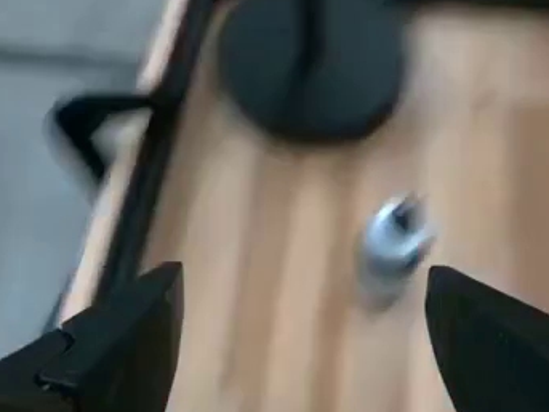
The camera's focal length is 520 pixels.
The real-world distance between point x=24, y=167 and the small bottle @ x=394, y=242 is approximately 1.336 meters.
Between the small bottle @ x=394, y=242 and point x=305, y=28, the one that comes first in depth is the small bottle @ x=394, y=242.
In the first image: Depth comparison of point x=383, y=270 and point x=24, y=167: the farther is point x=24, y=167.
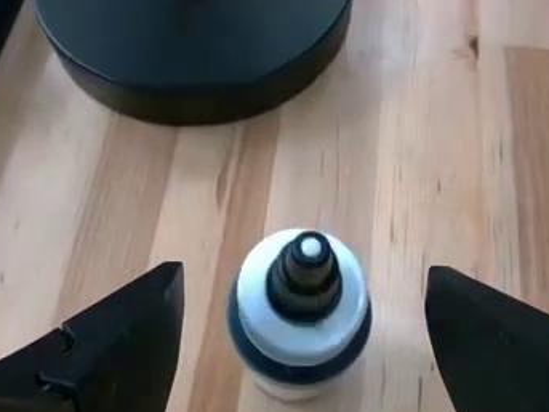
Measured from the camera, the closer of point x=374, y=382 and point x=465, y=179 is point x=374, y=382.
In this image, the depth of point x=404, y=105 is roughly 0.237 meters.
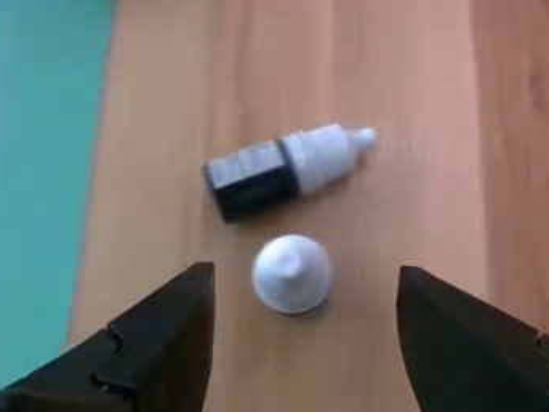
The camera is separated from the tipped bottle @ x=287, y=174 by 0.138 meters.
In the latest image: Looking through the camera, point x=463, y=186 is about 0.150 meters away.
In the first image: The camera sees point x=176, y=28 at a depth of 0.422 meters.
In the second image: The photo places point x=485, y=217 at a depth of 0.214 meters.
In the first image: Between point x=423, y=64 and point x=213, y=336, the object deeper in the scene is point x=423, y=64.
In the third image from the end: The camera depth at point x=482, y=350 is 0.083 meters.
